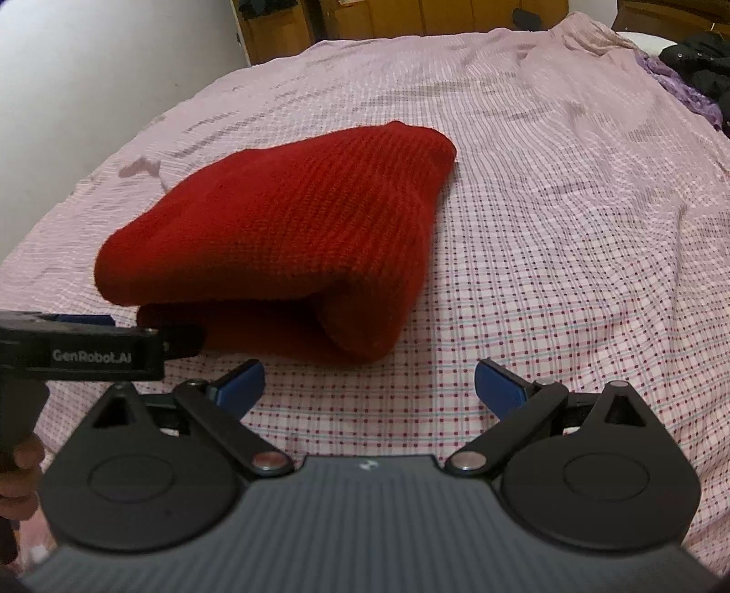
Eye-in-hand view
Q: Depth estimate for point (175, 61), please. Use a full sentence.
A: The estimated depth of point (175, 61) from the camera is 1.944 m.
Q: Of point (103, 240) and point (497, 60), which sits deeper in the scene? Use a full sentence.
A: Of point (103, 240) and point (497, 60), the one with the larger depth is point (497, 60).
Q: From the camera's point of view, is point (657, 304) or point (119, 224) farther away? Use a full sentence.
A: Of point (119, 224) and point (657, 304), the one with the larger depth is point (119, 224).
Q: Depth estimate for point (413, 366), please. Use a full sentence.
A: Point (413, 366) sits 0.164 m from the camera.
